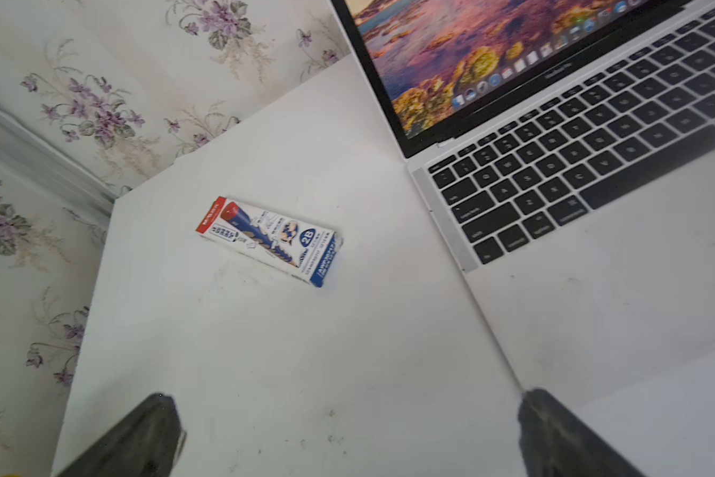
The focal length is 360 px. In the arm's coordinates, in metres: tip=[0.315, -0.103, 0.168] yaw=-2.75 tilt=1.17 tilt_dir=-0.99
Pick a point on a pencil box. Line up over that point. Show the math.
Pencil box: at (269, 240)
Going straight down, the gripper lands at: (458, 459)
Error right in the picture: about -0.148 m
Error up in the picture: about 0.170 m
Picture right, in the arm's axes = (cos(yaw), sin(yaw)) = (cos(-2.75), sin(-2.75)) = (-0.924, -0.382)
Picture up, in the arm's axes = (-sin(yaw), cos(yaw)) = (0.382, -0.924)
Move = error right * picture right + error up * picture up = -0.148 * (-0.924, -0.382) + 0.170 * (0.382, -0.924) = (0.202, -0.101) m
Goal = tip + move = (0.315, -0.103) + (0.202, -0.101) = (0.517, -0.204) m
Length of the move = sqrt(0.202^2 + (-0.101)^2) = 0.226 m
Lined up before the move (within 0.02 m)? 0.226 >= 0.02, so no
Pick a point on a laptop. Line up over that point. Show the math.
Laptop: at (673, 277)
Going straight down, the gripper lands at: (458, 459)
Error right in the picture: about 0.139 m
Error up in the picture: about 0.078 m
Picture right, in the arm's axes = (cos(yaw), sin(yaw)) = (cos(-2.75), sin(-2.75)) = (-0.924, -0.382)
Picture up, in the arm's axes = (-sin(yaw), cos(yaw)) = (0.382, -0.924)
Move = error right * picture right + error up * picture up = 0.139 * (-0.924, -0.382) + 0.078 * (0.382, -0.924) = (-0.099, -0.125) m
Goal = tip + move = (0.315, -0.103) + (-0.099, -0.125) = (0.216, -0.228) m
Length of the move = sqrt((-0.099)^2 + (-0.125)^2) = 0.159 m
Lined up before the move (within 0.02 m)? 0.159 >= 0.02, so no
